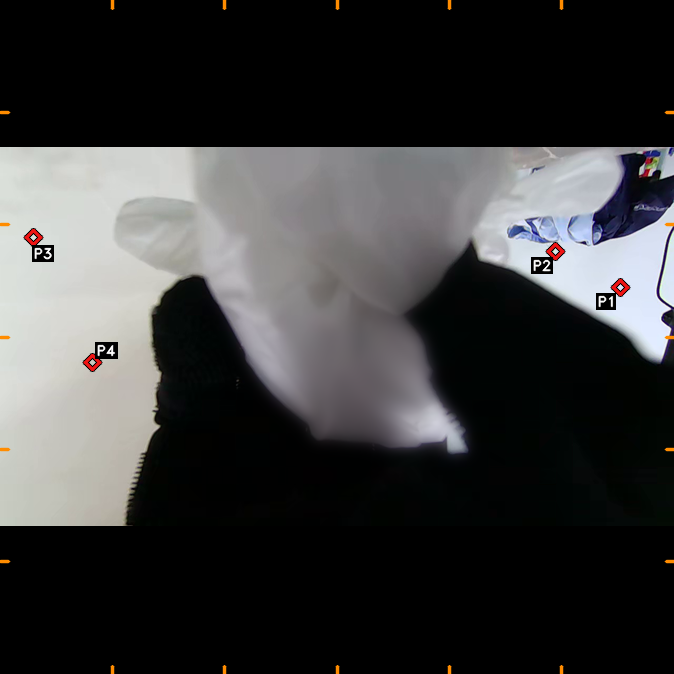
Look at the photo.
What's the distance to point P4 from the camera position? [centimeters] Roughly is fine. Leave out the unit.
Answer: 35
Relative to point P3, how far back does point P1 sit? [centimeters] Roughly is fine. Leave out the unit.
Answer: 89
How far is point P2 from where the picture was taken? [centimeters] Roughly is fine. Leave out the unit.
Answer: 119
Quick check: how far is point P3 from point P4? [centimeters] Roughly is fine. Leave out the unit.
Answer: 15
